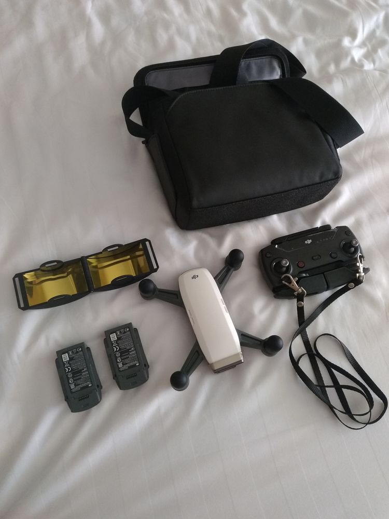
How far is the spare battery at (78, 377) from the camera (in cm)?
41.0
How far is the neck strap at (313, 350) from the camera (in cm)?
43.0
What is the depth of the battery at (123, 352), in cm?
42.1
